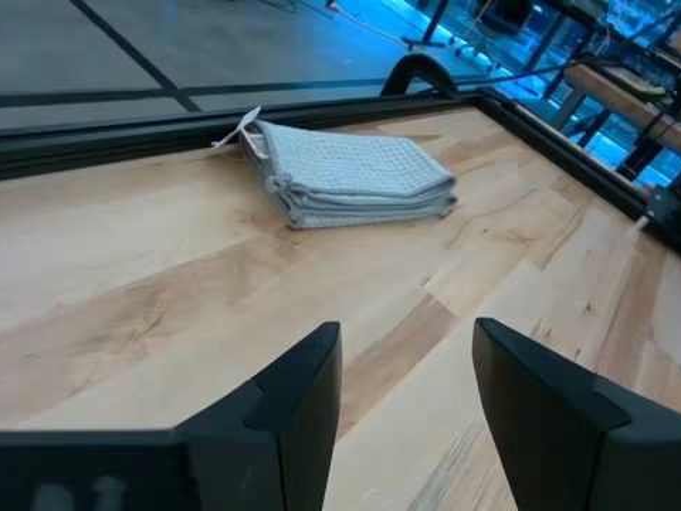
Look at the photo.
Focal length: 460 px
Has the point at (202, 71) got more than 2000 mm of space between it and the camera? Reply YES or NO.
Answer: YES.
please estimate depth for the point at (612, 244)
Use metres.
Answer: I'd estimate 0.546 m.
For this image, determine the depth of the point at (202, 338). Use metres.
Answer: 0.238 m.
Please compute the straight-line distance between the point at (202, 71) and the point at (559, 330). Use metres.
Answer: Roughly 2.405 m in a straight line.
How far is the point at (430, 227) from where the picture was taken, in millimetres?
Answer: Maybe 406 mm.
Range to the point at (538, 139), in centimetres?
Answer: Roughly 69.9 cm.
